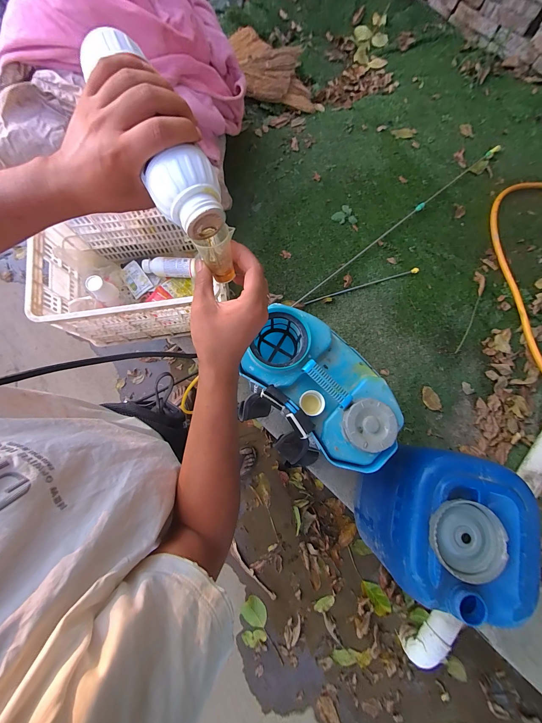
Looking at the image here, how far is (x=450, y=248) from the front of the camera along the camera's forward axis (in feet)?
3.89

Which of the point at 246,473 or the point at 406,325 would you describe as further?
the point at 246,473

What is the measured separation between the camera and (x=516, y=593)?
1.702ft

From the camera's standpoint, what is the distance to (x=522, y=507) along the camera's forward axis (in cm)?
55.7

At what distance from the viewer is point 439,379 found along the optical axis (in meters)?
1.09

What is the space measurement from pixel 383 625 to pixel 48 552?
151.3cm

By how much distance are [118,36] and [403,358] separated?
1083mm

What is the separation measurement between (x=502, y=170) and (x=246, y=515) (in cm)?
201.3

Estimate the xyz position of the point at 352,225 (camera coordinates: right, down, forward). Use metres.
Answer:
(0.349, -0.578, 1.193)

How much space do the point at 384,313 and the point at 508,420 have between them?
632 mm

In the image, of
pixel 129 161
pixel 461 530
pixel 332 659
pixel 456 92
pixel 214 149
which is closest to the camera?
pixel 129 161

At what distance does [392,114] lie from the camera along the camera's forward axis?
4.517ft

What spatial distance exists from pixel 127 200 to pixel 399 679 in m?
1.82

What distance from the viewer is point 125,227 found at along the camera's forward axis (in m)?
0.94

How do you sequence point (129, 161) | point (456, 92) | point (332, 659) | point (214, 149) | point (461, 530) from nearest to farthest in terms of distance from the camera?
point (129, 161) → point (461, 530) → point (214, 149) → point (332, 659) → point (456, 92)

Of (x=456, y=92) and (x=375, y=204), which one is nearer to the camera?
(x=375, y=204)

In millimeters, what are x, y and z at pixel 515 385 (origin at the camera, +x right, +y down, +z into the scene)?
(970, 95, 1112)

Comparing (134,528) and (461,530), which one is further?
(461,530)

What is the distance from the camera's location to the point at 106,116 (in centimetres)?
23.9

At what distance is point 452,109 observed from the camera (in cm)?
138.1

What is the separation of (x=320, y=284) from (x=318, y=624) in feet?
4.67

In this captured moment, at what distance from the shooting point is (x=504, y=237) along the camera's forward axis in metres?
1.23

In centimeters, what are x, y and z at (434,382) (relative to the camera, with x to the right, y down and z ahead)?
(63.6, 8.0, 108.8)
